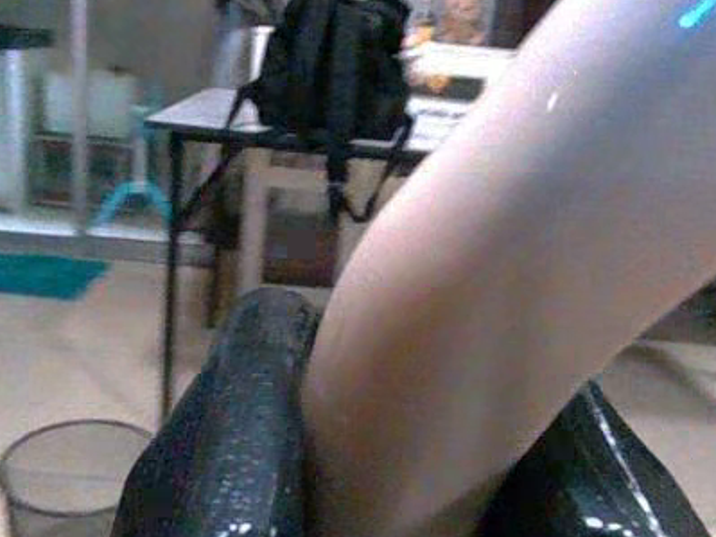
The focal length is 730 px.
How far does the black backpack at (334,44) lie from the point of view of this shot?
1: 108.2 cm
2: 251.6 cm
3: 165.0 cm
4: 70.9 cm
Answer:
1
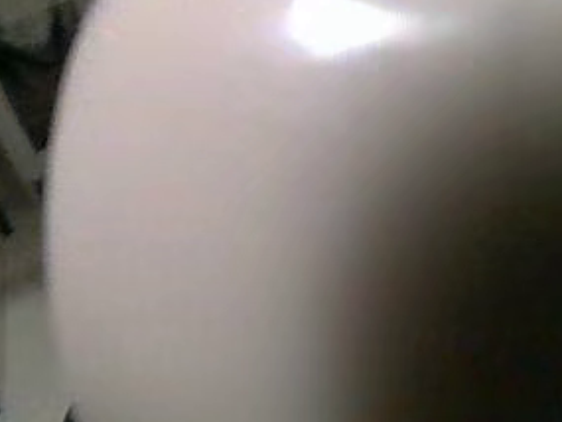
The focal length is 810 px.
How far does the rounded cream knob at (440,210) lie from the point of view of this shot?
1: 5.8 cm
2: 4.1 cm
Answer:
1
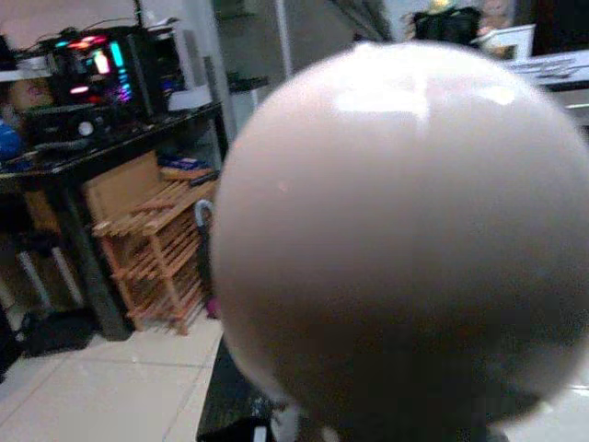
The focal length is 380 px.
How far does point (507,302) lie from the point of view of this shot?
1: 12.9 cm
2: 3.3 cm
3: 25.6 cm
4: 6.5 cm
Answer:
4
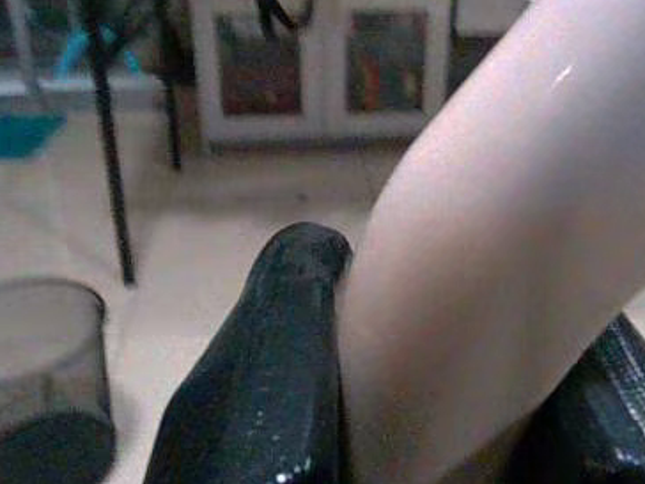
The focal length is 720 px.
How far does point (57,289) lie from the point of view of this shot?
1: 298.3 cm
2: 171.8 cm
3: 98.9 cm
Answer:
3
